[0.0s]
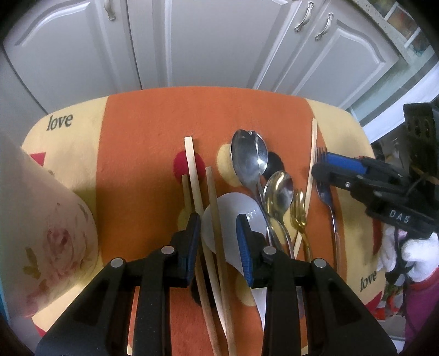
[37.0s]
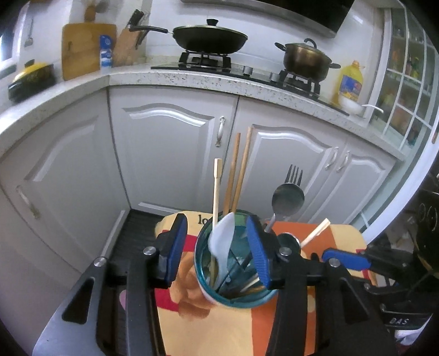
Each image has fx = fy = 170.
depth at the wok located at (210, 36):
47.5 centimeters
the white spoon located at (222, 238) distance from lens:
19.4 centimeters
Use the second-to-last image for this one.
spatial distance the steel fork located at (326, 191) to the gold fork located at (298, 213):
4.9 centimeters
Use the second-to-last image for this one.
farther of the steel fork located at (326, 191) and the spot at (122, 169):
the steel fork located at (326, 191)
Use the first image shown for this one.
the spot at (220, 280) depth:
11.7 centimeters
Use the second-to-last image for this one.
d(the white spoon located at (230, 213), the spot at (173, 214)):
4.7 centimeters
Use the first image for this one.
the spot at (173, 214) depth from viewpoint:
13.4 centimeters
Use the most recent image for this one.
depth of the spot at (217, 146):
58.1 centimeters
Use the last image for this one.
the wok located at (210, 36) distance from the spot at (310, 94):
47.5 centimeters
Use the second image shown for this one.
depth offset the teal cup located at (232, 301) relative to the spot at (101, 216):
-41.9 centimeters
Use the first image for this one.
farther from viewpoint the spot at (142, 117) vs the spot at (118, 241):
the spot at (142, 117)
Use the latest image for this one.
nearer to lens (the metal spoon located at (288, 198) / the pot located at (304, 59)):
the metal spoon
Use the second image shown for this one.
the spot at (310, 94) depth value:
60.4 centimeters
